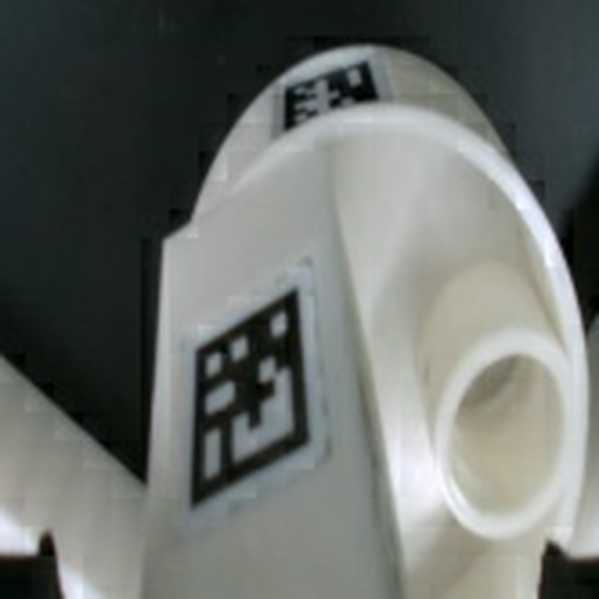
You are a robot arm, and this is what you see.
What distance separates pixel 366,330 from the camera, in centimetres? A rough figure will do. -> 15cm
Where along the depth axis is pixel 499,37, counting from the camera, in centimetres? A rough figure will do. -> 14cm
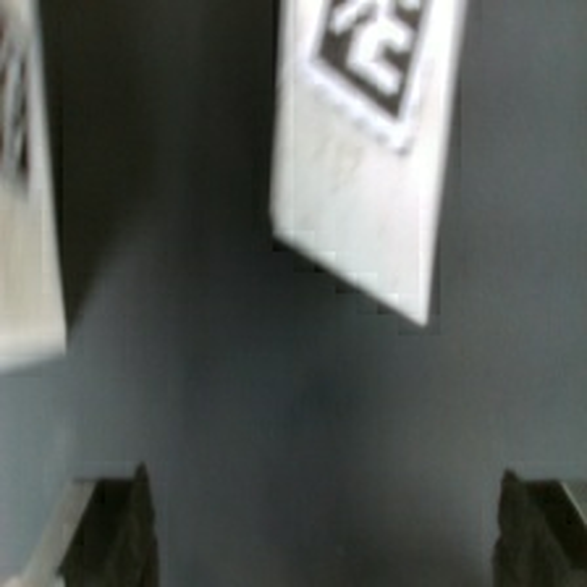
What distance separates pixel 423,402 from the camera, in centimetres? A rough figure will do. -> 13cm
Where along the depth axis is pixel 148,255, counting from the camera, in centimetres? A rough figure will do. -> 12cm
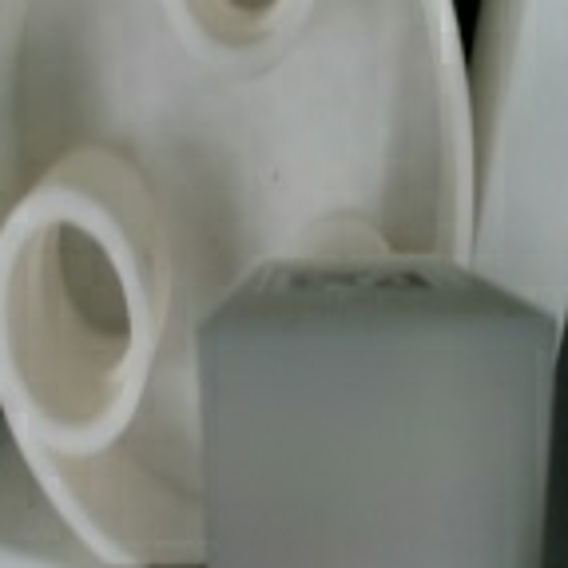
What distance separates pixel 502,160 from the camera, in centimetres? A rough figure will do. -> 12cm
Where along the depth axis is pixel 141,196, counting from the camera, in centimetres? A rough figure will do. -> 14cm
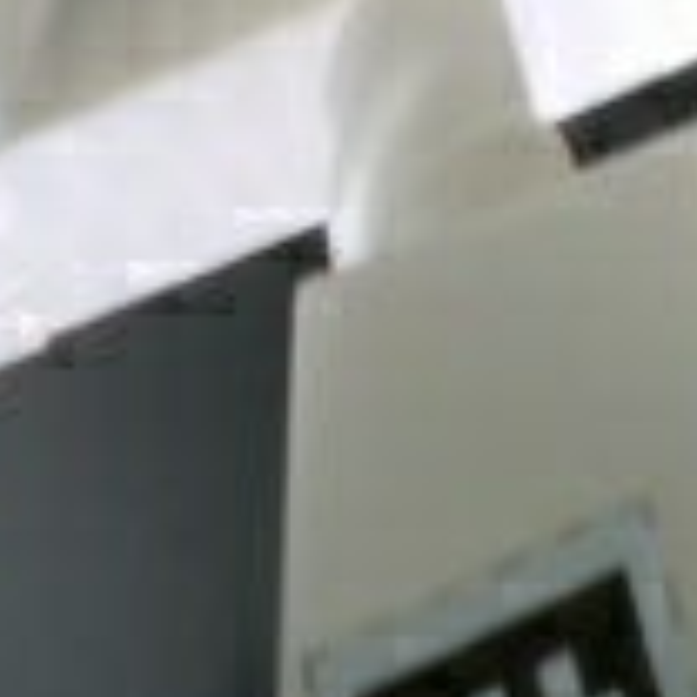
What distance separates pixel 77,653 from the camera, in centimetres? A rough figure will do. -> 25cm
Where along the depth axis is pixel 36,392, counting from the camera, in centimetres? A rough figure will do. -> 21cm
